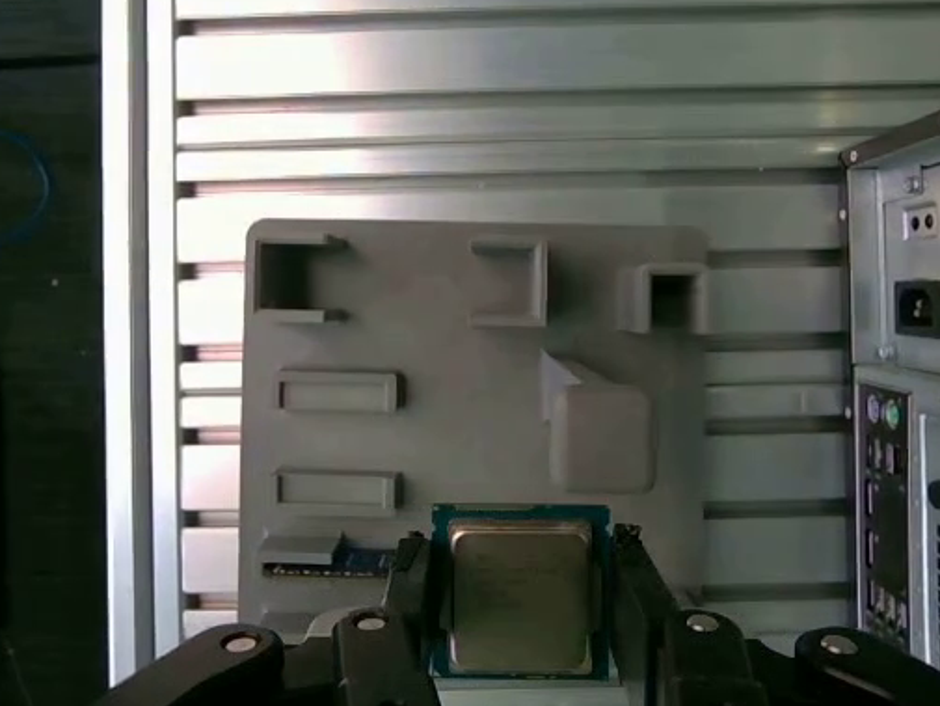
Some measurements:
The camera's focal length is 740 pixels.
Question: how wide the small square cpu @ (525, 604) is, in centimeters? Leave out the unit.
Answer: 3.3

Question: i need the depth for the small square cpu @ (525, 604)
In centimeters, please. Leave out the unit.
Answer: 15.1

